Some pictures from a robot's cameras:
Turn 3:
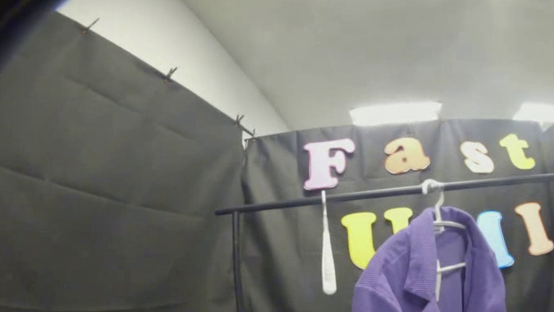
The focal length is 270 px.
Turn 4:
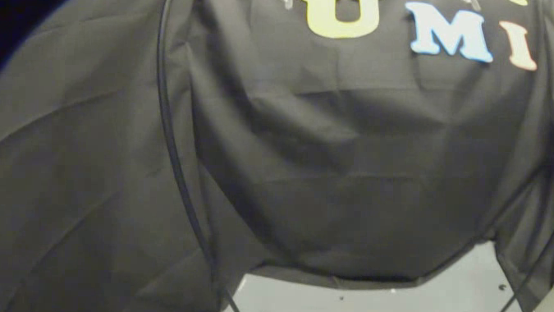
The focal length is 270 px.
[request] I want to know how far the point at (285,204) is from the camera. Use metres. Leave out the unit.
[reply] 1.061
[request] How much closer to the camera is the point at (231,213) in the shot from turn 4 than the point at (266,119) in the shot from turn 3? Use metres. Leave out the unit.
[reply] 1.563
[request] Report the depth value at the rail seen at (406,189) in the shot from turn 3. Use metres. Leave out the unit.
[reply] 0.481
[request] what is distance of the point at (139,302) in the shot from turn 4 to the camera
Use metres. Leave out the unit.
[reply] 0.750
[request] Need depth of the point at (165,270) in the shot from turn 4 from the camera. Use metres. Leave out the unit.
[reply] 0.885
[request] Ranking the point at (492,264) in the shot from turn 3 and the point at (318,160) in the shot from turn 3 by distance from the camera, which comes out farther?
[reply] point at (318,160) in the shot from turn 3
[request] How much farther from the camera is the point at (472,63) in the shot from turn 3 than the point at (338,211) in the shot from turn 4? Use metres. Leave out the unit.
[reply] 0.925
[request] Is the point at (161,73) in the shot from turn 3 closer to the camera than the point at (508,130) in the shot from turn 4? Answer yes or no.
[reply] No
